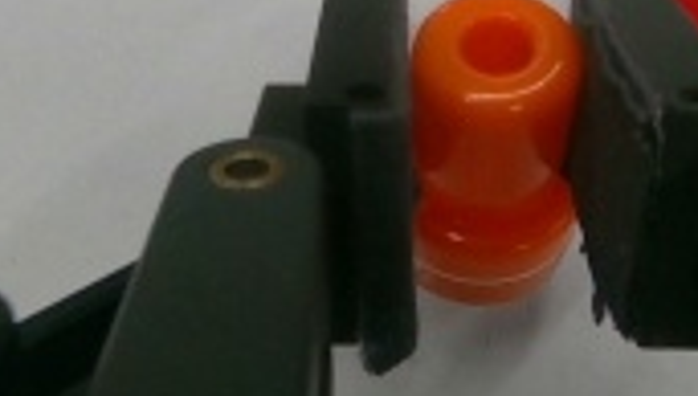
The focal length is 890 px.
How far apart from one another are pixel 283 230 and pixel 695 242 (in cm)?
4.0

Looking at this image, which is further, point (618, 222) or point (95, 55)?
point (95, 55)

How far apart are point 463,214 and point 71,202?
57mm

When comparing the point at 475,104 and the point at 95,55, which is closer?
the point at 475,104

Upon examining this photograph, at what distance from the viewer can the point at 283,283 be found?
0.064m

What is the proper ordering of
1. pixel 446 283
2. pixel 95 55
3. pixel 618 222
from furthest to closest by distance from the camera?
pixel 95 55, pixel 446 283, pixel 618 222

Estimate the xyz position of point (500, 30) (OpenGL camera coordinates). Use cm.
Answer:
(1.7, 1.9, -9.9)

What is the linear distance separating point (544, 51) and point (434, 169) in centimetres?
1.8

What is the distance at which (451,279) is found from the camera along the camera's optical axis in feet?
0.362

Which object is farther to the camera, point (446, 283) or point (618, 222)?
point (446, 283)

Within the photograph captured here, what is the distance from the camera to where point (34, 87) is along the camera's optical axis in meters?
0.135

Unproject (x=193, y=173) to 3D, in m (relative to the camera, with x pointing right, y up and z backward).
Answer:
(-0.013, 0.002, -0.077)

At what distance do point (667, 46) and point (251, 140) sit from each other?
43 millimetres

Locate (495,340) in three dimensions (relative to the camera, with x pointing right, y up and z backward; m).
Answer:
(0.020, -0.019, -0.118)

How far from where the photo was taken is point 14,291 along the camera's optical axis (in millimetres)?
121

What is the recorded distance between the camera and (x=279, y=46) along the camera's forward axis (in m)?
0.138

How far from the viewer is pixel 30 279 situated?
122 mm

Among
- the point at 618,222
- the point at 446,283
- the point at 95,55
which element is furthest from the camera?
the point at 95,55

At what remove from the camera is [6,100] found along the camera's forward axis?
5.26 inches

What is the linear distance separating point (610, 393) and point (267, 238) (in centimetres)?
6.5

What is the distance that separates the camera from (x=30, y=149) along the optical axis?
5.13 inches

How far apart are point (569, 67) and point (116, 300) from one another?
53mm

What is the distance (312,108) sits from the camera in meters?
0.081
